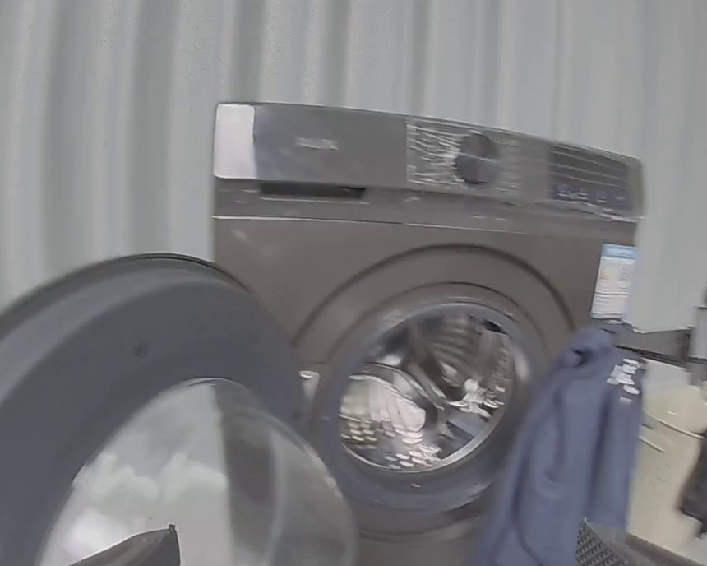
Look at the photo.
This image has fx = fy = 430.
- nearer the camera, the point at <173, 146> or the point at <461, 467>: The point at <461, 467>
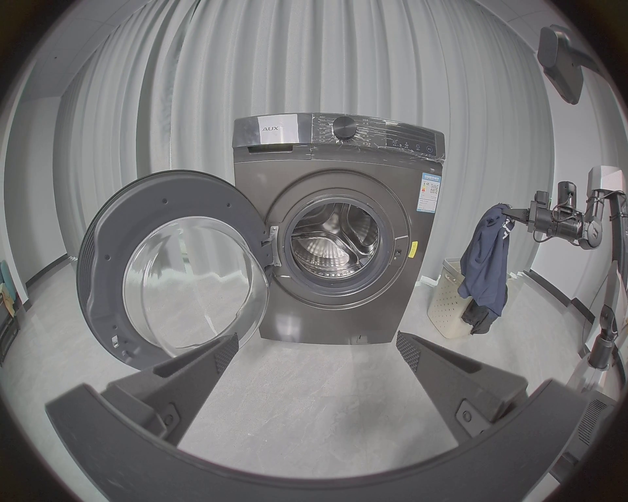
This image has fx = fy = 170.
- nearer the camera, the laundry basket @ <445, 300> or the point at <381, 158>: The point at <381, 158>
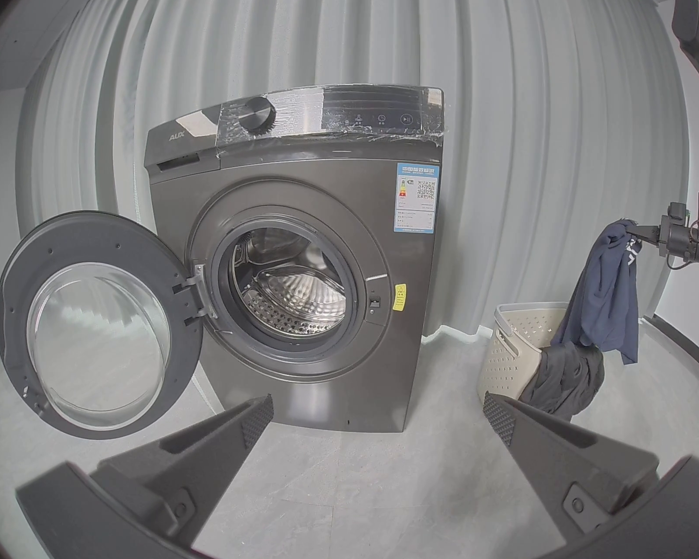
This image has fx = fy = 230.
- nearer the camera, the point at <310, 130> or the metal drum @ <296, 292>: The point at <310, 130>
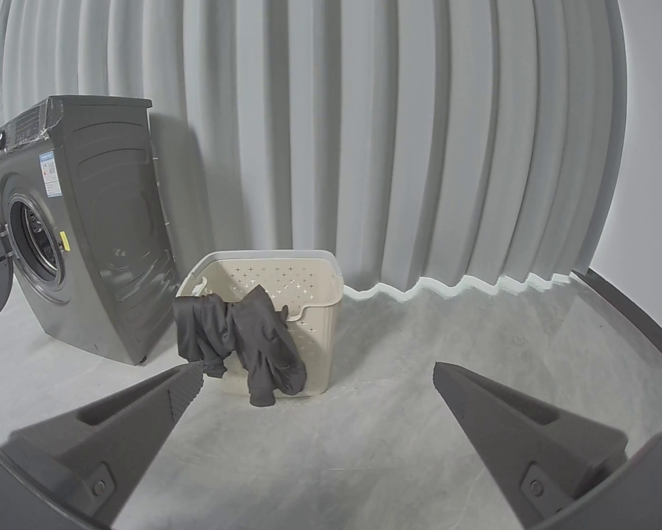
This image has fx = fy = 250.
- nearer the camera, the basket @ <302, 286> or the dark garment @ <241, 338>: The dark garment
